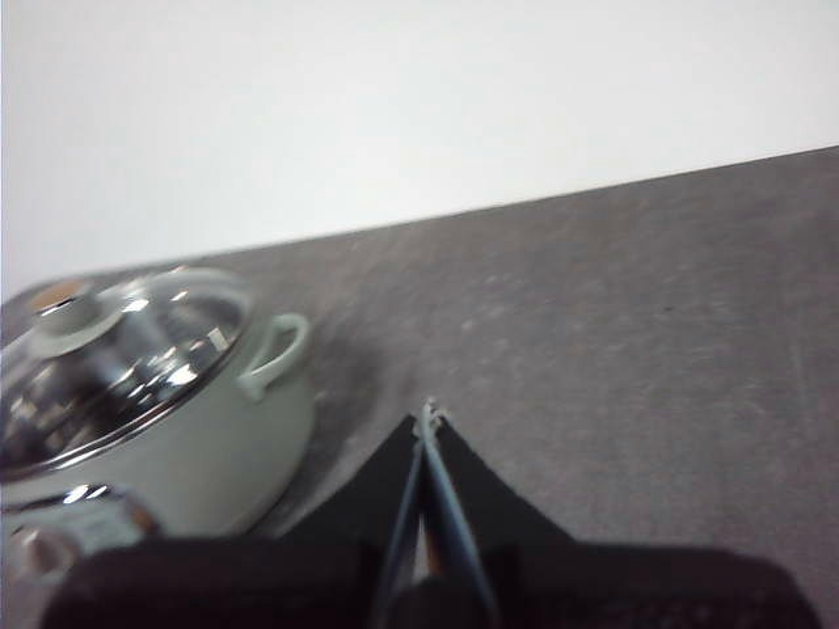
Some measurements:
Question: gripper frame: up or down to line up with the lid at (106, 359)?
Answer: Down.

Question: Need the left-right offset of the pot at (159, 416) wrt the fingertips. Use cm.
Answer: Left by 16.4 cm.

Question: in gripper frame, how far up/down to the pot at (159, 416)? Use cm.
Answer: Down by 11.7 cm.

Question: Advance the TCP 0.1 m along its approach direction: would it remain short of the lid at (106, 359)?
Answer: Yes.

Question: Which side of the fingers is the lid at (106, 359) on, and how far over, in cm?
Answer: Left by 26.6 cm.

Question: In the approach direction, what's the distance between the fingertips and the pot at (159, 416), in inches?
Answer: 7.8 in.

